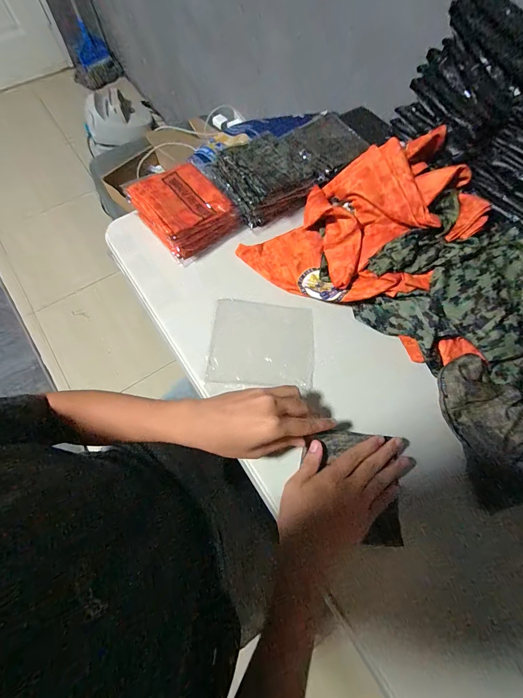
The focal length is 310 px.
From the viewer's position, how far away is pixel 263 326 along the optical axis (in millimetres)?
463

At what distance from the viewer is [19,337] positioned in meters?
1.244

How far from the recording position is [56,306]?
4.310 ft

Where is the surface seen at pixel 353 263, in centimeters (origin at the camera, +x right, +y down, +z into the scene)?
(13.6, -12.6, 45.7)

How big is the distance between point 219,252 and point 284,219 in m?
0.134

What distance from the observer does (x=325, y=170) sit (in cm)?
53.5

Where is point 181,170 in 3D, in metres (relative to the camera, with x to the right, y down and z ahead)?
(-0.126, -0.283, 0.490)

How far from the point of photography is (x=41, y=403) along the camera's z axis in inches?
16.30

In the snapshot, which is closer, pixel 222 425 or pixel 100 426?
pixel 222 425

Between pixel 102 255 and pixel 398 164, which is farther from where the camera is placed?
pixel 102 255

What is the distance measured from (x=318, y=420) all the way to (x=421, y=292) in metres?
0.230

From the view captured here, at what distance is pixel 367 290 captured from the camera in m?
0.440

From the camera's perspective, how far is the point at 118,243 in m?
0.508

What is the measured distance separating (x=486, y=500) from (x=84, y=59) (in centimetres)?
247.8

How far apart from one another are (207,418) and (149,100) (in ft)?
7.306

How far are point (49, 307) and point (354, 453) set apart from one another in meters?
1.400

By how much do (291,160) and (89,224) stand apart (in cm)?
157.0

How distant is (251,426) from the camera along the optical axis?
1.084ft

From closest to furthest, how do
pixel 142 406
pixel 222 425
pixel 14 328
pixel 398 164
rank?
pixel 222 425 < pixel 142 406 < pixel 398 164 < pixel 14 328

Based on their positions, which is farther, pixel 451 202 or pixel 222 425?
pixel 451 202

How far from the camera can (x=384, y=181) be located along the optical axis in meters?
0.432

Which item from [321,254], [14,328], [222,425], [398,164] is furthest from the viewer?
[14,328]

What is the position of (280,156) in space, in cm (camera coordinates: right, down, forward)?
(3.1, -32.0, 51.6)
